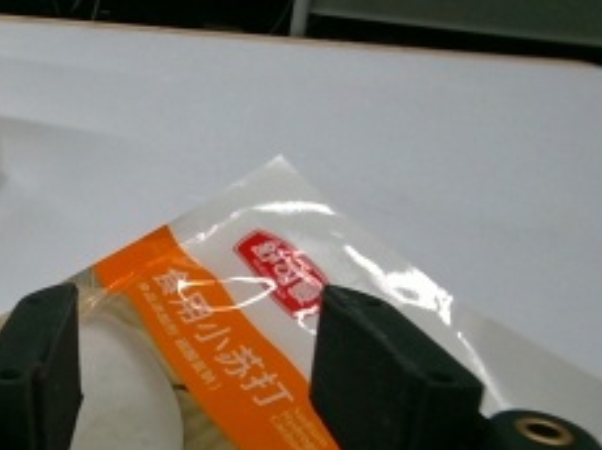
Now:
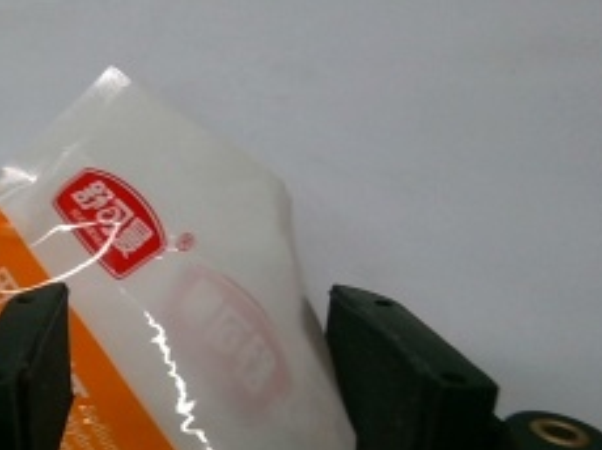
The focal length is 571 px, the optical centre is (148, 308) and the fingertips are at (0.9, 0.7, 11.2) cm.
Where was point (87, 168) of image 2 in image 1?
[259, 229]
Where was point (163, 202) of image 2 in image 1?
[327, 267]
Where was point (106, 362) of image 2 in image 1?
[299, 376]
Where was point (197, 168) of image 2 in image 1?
[351, 248]
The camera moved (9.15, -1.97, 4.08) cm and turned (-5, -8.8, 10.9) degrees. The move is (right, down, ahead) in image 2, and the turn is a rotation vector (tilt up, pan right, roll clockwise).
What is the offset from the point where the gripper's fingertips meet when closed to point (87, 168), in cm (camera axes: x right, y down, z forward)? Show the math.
Same point in image 1: (259, 229)
Lens distortion: small
Without the rotation = (259, 229) rotated by (5, 8.8, -10.9) degrees = (333, 144)
Disparity in x = 333 − 87 = 246 px
Pixels from centre = 333 − 148 = 185 px
Depth = (focal length × move right − pixels from centre × move ahead) ÷ disparity = (571 × 9.15 − 185 × 4.08) ÷ 246 = (5224.65 − 754.8) ÷ 246 = 4469.85 ÷ 246 = 18.2 cm
Right of the camera = (x − centre x) × depth ÷ focal length = (87 − 148) × 18.2 ÷ 571 = -1.9 cm
Down from the camera = (y − centre y) × depth ÷ focal length = (168 − 308) × 18.2 ÷ 571 = -4.5 cm
From the fingertips = (right, down, depth) − fingertips = (-1.9, -4.5, 18.2) − (0.9, 0.7, 11.2) = (-2.8, -5.2, 7.0) cm
Between the fingers? no
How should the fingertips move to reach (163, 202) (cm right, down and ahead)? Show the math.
Same point in image 1: (327, 267)
Lens distortion: small
Without the rotation = (327, 267) rotated by (5, 8.8, -10.9) degrees = (415, 168)
Disparity in x = 415 − 163 = 252 px
Pixels from centre = 415 − 148 = 267 px
Depth = (focal length × move right − pixels from centre × move ahead) ÷ disparity = (571 × 9.15 − 267 × 4.08) ÷ 252 = (5224.65 − 1089.36) ÷ 252 = 4135.29 ÷ 252 = 16.4 cm
Right of the camera = (x − centre x) × depth ÷ focal length = (163 − 148) × 16.4 ÷ 571 = 0.4 cm
Down from the camera = (y − centre y) × depth ÷ focal length = (202 − 308) × 16.4 ÷ 571 = -3.0 cm
From the fingertips = (right, down, depth) − fingertips = (0.4, -3.0, 16.4) − (0.9, 0.7, 11.2) = (-0.5, -3.7, 5.2) cm
Between the fingers? no
